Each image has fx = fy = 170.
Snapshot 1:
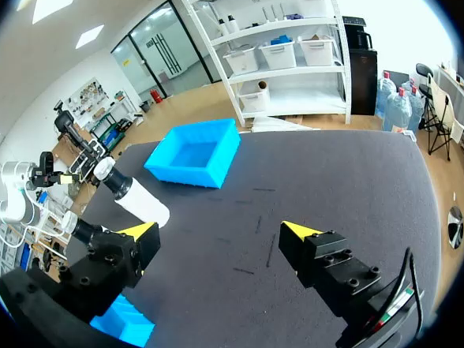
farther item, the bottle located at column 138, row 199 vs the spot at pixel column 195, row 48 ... The spot at pixel column 195, row 48.
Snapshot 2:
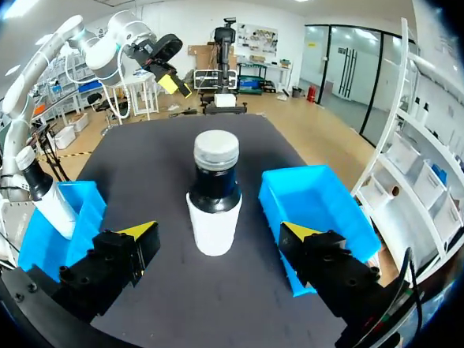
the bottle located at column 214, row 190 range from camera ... 16 centimetres.
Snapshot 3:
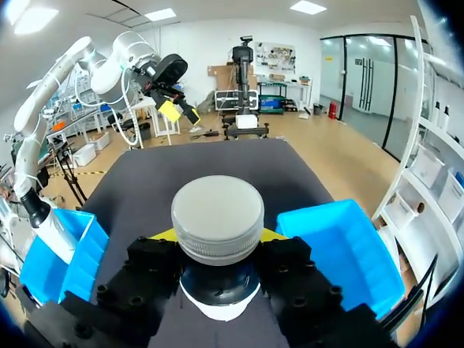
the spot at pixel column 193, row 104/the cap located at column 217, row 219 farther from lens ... The spot at pixel column 193, row 104.
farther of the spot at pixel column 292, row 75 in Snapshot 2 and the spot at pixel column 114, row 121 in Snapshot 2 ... The spot at pixel column 292, row 75 in Snapshot 2.
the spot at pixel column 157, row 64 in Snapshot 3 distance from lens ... 30 centimetres.
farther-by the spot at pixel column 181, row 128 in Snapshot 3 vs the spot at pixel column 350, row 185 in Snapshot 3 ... 137 centimetres.
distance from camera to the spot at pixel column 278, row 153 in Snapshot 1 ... 38 centimetres.
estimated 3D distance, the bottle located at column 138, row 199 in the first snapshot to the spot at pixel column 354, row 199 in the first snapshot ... 41 centimetres.
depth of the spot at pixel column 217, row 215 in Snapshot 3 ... 7 centimetres.
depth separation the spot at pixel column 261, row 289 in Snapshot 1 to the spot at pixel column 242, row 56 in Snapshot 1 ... 96 centimetres.
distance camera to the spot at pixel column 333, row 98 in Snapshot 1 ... 134 centimetres.
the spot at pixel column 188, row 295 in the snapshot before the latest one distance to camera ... 20 centimetres.
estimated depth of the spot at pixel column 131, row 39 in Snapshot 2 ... 25 centimetres.
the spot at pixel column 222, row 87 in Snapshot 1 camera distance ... 293 centimetres.
